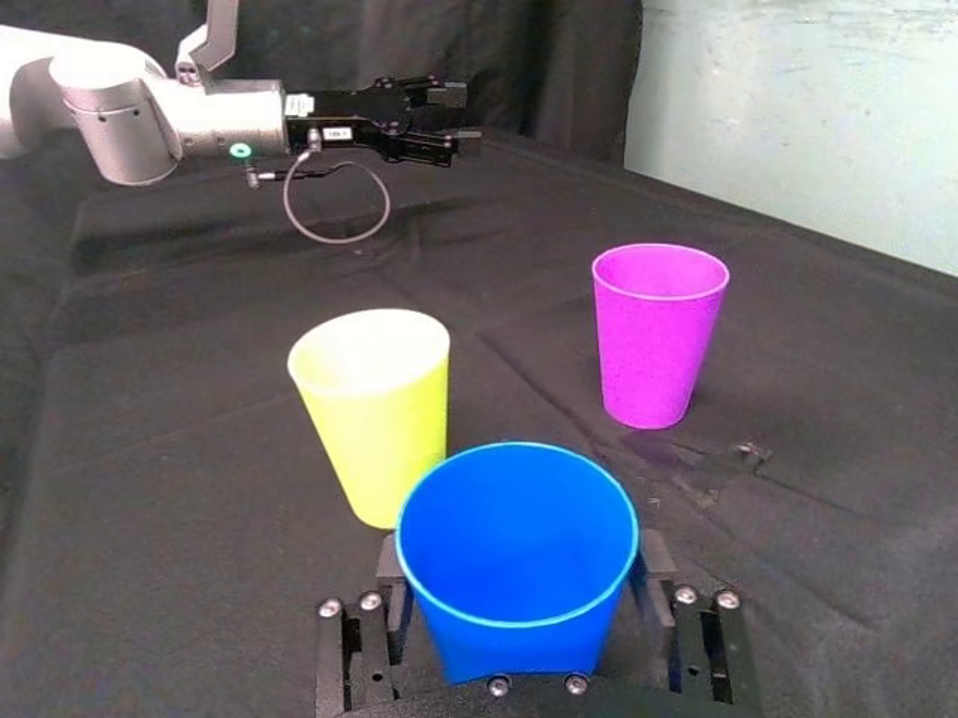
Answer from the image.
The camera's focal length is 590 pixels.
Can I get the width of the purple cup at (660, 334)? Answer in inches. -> 2.1 inches.
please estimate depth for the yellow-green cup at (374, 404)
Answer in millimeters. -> 211 millimeters.
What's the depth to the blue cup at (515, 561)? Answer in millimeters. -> 189 millimeters.
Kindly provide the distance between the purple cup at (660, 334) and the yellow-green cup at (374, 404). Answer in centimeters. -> 13.4 centimeters.
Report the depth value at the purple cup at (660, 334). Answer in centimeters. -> 26.6 centimeters.
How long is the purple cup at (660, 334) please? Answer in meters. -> 0.095 meters.
